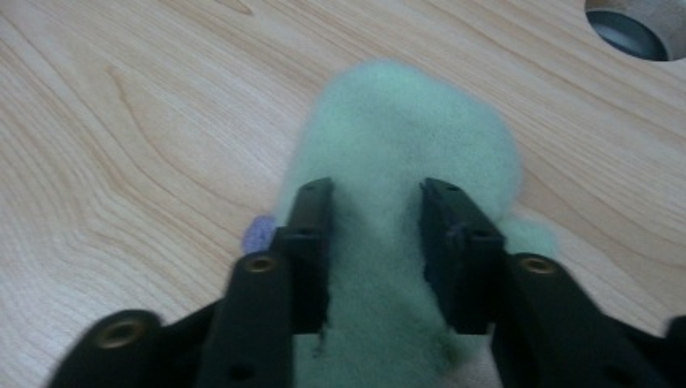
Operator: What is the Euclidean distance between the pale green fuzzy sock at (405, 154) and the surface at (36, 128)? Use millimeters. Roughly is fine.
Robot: 136
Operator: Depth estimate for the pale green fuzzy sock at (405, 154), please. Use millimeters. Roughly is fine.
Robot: 93
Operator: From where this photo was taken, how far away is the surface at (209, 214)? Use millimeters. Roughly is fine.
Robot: 118
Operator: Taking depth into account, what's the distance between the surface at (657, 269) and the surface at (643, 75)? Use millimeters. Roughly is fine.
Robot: 82
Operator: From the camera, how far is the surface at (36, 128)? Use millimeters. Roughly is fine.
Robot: 130
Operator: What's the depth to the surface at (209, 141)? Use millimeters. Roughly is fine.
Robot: 129
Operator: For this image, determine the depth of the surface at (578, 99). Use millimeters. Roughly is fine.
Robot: 138
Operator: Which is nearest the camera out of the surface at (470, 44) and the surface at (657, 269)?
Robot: surface at (657, 269)
